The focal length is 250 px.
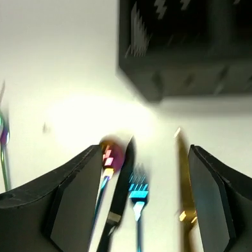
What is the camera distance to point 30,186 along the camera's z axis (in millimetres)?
90

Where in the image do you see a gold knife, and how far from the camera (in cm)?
(184, 178), 31.9 cm

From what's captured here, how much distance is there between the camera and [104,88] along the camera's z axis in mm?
368

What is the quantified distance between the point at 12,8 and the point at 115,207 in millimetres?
373

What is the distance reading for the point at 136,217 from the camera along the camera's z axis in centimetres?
32.8

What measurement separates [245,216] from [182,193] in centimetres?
26.7

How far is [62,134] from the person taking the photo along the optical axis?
1.231 ft

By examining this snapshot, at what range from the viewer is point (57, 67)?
15.55 inches

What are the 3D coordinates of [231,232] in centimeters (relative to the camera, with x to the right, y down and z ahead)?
(3.0, 3.1, 7.2)

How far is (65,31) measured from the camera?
15.81 inches

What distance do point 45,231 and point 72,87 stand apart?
32.7cm

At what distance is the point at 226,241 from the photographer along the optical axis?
0.08 m

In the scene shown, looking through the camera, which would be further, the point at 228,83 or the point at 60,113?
the point at 60,113

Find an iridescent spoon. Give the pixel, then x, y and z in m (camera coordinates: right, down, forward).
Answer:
[110,154], at (-0.020, 0.035, 0.325)

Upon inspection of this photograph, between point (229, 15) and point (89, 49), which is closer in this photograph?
point (229, 15)

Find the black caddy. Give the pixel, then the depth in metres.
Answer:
(229, 27), 0.203 metres

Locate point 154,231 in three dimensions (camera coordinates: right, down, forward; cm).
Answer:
(3.7, 13.2, 32.0)

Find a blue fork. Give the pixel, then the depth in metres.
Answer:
(138, 201), 0.329 metres

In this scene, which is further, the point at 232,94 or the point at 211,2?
the point at 232,94

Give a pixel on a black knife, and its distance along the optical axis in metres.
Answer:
(119, 188), 0.338 metres

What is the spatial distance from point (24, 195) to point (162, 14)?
0.27 metres

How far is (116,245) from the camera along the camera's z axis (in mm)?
330
